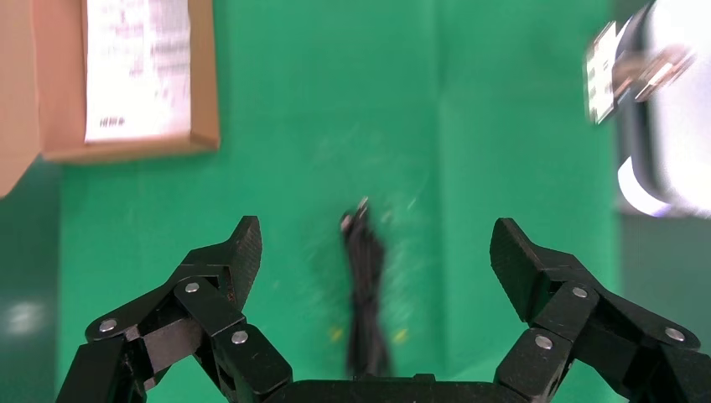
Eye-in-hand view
Point (509,345) or point (119,332), farther from camera? Reply in plain English.

In this photo, of point (509,345) and point (119,332), the more distant one is point (509,345).

Point (219,322) or point (144,283), farther from camera? Reply in plain English.

In this photo, of point (219,322) and point (144,283), the more distant one is point (144,283).

Can you tell if point (398,259) is more than 200 mm away from the camera?

yes

Tell me the distance from the viewpoint to point (89,105). Roughly is fine. Reply in plain English.

In this image, the depth of point (89,105) is roughly 402 mm.

